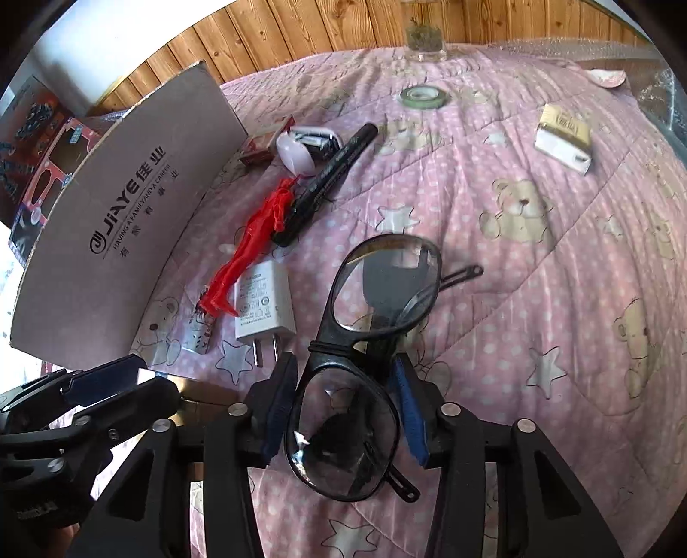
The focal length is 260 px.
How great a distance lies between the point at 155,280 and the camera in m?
0.20

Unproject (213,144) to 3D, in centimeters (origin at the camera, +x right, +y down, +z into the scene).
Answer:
(-13.6, -15.4, 22.1)

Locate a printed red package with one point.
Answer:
[43, 142]

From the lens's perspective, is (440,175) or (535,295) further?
(440,175)

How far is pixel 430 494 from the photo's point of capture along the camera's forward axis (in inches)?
3.68

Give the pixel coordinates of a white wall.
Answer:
(64, 51)

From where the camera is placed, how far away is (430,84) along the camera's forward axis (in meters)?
0.24

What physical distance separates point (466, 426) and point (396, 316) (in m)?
0.06

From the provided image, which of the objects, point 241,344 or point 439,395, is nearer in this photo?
point 439,395

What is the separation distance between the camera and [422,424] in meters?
0.07

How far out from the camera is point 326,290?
15.4 cm

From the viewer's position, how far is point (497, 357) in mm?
113

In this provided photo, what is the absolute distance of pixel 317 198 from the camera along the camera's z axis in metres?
0.18

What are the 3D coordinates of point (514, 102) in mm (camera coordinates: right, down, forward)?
(194, -214, 194)

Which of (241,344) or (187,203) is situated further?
(187,203)

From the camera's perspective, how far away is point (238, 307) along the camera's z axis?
0.14 m

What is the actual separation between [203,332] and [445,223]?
0.559 feet

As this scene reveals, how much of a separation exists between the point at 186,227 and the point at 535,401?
0.30 m

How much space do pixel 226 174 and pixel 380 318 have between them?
0.22 meters
